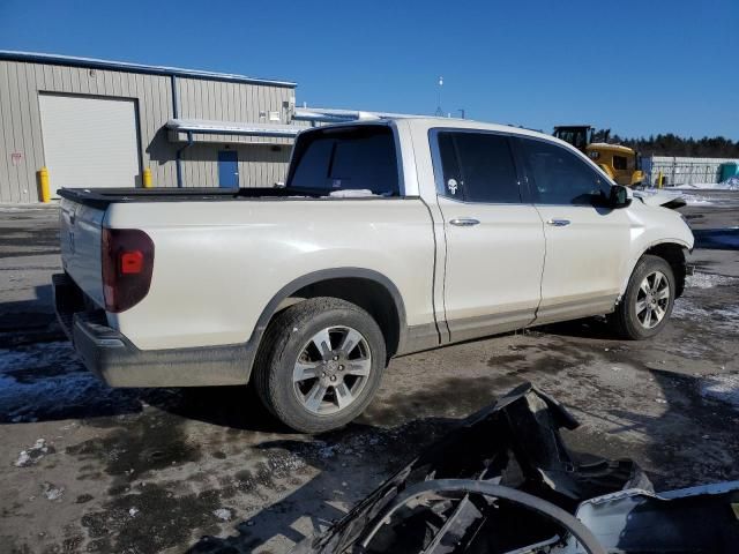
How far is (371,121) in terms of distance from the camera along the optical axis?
4344 millimetres

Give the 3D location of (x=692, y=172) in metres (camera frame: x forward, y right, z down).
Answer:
(47.38, 26.12, -8.46)

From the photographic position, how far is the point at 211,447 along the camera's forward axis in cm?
349

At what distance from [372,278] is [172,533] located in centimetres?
177

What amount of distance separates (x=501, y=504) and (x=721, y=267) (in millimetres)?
9695

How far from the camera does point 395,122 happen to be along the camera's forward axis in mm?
4125

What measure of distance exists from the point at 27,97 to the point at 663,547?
26435 mm

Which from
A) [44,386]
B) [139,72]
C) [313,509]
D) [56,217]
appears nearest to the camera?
[313,509]

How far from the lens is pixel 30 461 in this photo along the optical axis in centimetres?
329

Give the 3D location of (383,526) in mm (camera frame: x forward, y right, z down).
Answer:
(2068, 51, 883)

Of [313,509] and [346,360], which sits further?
[346,360]

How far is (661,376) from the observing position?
471 centimetres

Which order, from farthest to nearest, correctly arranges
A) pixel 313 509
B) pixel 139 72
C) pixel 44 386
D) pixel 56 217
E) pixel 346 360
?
pixel 139 72, pixel 56 217, pixel 44 386, pixel 346 360, pixel 313 509

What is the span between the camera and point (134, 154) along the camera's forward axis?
25.6 m

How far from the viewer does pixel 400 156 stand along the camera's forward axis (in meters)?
4.02

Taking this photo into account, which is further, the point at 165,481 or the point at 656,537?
the point at 165,481

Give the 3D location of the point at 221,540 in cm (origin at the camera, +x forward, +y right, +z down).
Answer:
(262, -66, 118)

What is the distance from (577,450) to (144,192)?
12.0 ft

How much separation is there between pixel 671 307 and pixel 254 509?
4725 millimetres

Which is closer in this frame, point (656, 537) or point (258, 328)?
point (656, 537)

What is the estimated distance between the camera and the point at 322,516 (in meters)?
2.81

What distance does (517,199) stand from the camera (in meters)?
4.52

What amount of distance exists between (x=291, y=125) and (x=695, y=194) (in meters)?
24.7
